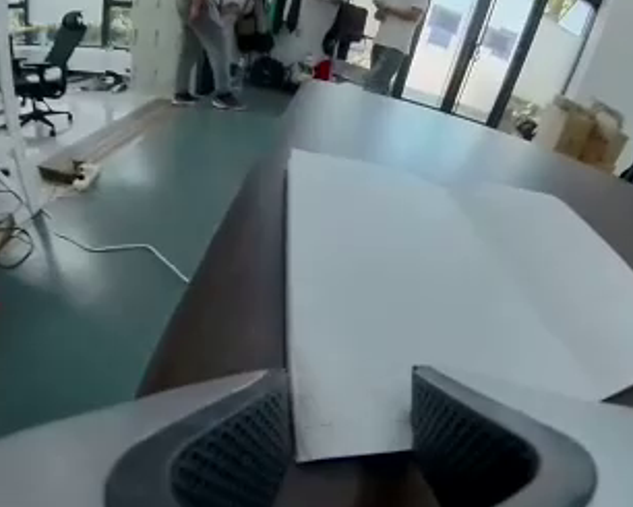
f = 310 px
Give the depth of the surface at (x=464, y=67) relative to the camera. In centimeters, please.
359 cm from the camera.
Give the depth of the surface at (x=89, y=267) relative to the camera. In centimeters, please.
116 cm from the camera.
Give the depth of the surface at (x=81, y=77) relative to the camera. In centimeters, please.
332 cm from the camera.
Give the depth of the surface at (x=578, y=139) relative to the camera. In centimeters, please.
309 cm from the camera.
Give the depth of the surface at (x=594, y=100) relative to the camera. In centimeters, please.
328 cm from the camera.
